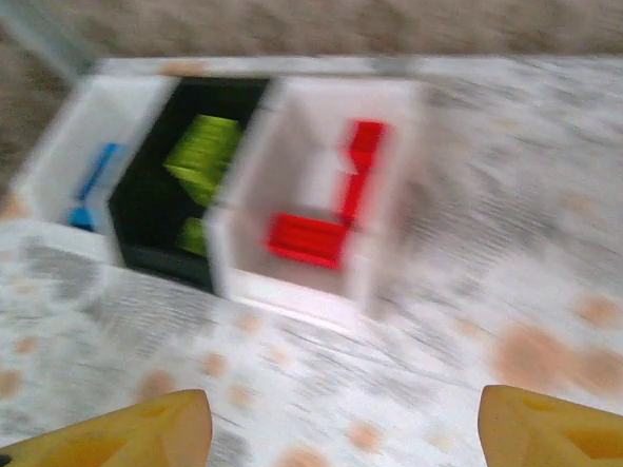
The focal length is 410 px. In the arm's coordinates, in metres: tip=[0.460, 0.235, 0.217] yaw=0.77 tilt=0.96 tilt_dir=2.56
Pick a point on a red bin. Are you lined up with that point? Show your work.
Red bin: at (317, 210)
Where the gripper would land if lowered vertically: (436, 446)
Error right in the picture: about -0.078 m
Error up in the picture: about 0.191 m
Picture right, in the arm's axes = (cos(yaw), sin(yaw)) = (cos(0.77), sin(0.77)) = (0.718, 0.696)
Picture up, in the arm's axes = (-sin(yaw), cos(yaw)) = (-0.696, 0.718)
Move = error right * picture right + error up * picture up = -0.078 * (0.718, 0.696) + 0.191 * (-0.696, 0.718) = (-0.189, 0.083) m
New position = tip + move = (0.460, 0.235) + (-0.189, 0.083) = (0.271, 0.318) m
Length of the move = sqrt((-0.189)^2 + 0.083^2) = 0.206 m
Lined up (within 0.02 m)? 0.206 >= 0.02, so no
